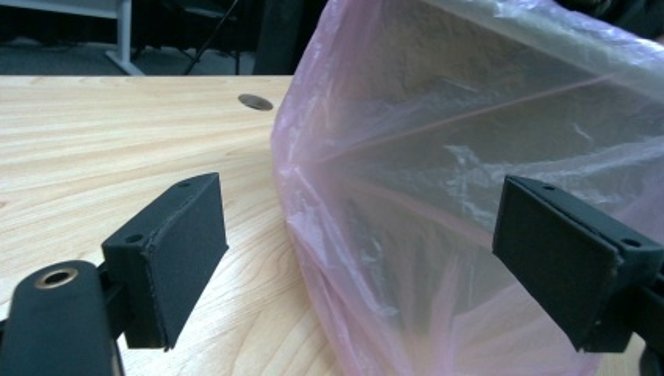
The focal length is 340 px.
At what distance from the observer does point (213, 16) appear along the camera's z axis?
1736 mm

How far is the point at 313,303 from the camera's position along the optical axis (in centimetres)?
21.4

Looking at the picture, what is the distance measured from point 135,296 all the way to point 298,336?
15.9cm

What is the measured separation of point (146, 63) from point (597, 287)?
2362mm

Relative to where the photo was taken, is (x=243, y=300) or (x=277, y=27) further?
(x=277, y=27)

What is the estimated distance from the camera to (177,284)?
0.076 meters

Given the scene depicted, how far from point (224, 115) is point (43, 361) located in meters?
0.394

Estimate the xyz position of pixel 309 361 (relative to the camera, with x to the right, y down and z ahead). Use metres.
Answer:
(-0.012, 0.102, 0.198)

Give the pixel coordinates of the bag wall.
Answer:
(470, 118)

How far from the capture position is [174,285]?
74 mm

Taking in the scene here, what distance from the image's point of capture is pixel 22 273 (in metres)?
0.181

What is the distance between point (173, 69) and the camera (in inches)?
80.19

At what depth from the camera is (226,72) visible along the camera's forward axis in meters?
2.252

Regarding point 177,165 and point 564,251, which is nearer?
point 564,251

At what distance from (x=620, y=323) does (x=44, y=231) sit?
0.270 meters

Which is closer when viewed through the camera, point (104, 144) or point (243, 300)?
point (243, 300)

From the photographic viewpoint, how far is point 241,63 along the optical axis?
86.55 inches

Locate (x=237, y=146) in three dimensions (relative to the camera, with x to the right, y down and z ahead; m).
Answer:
(-0.100, -0.044, 0.364)
